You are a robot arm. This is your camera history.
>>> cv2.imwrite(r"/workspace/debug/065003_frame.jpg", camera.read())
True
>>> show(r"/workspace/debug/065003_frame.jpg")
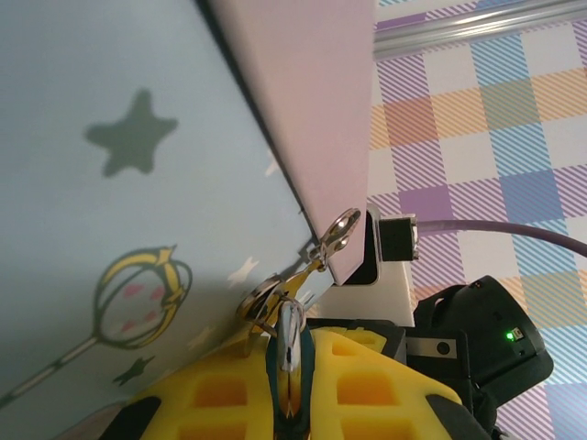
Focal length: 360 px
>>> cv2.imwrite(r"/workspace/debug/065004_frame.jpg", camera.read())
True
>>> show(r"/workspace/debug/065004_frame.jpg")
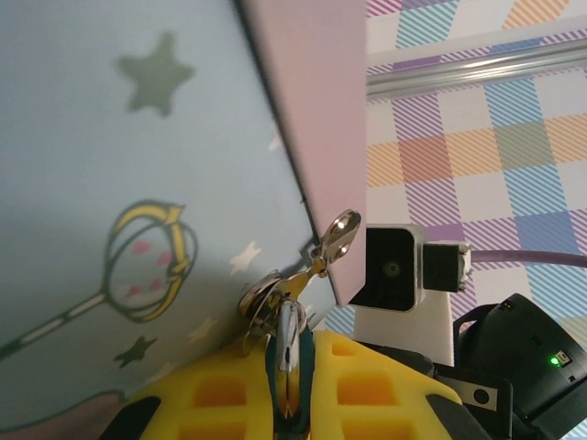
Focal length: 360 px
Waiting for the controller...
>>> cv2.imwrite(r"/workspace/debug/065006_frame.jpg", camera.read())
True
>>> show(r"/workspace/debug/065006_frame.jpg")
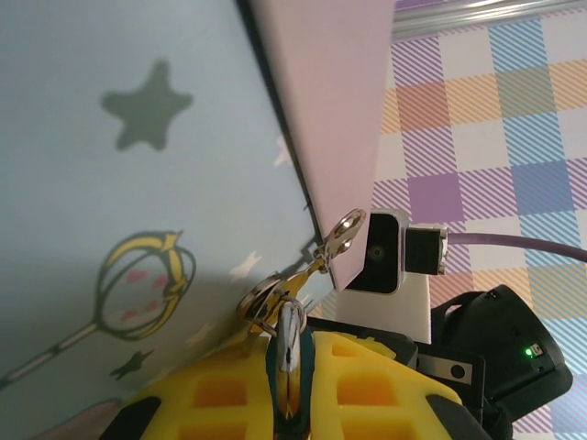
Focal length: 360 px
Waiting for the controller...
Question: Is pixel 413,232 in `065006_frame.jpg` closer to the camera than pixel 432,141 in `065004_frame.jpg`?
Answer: Yes

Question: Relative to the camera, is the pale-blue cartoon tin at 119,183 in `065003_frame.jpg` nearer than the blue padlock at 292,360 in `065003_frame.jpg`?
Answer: Yes

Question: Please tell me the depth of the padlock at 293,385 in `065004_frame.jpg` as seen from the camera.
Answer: 2.6 inches

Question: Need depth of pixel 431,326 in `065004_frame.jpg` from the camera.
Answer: 7.1 inches

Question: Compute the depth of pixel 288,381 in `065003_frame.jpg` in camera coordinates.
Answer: 2.7 inches

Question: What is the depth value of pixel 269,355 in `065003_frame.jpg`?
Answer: 3.0 inches

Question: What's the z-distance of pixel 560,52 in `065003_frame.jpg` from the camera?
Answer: 25.7 inches

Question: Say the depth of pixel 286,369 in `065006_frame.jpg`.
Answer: 2.5 inches

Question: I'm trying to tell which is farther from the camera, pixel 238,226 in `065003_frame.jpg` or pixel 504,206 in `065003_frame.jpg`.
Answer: Pixel 504,206 in `065003_frame.jpg`

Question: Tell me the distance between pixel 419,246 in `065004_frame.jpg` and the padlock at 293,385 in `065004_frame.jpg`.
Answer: 5.1 inches

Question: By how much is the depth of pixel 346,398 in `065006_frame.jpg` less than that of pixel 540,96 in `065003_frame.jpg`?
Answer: 22.9 inches

